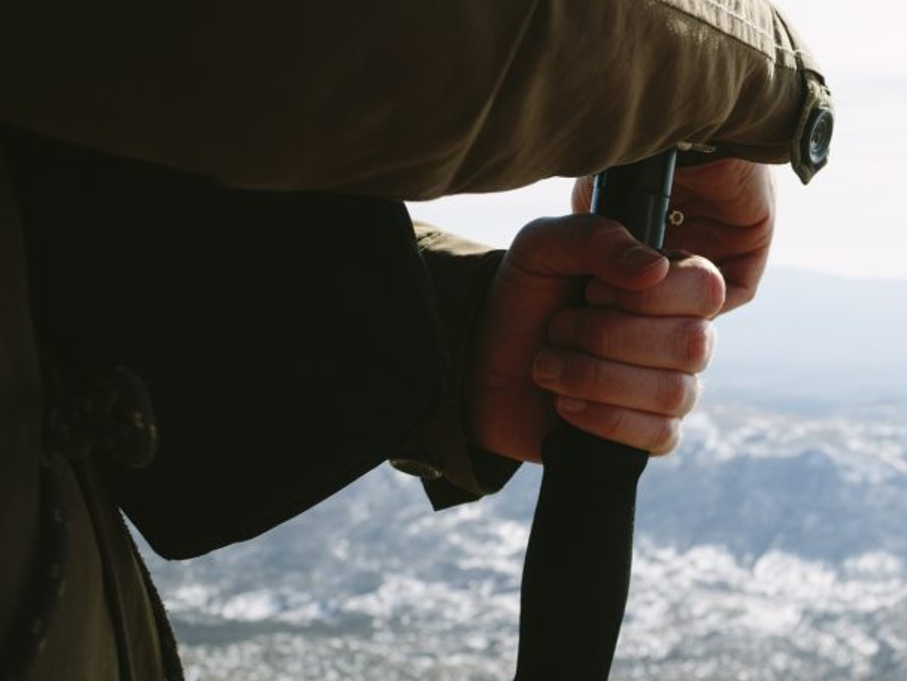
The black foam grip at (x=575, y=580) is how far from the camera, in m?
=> 0.591 m
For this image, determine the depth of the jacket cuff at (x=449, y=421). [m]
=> 0.701 m
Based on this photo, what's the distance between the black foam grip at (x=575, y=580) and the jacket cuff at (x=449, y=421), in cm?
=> 13.7 cm
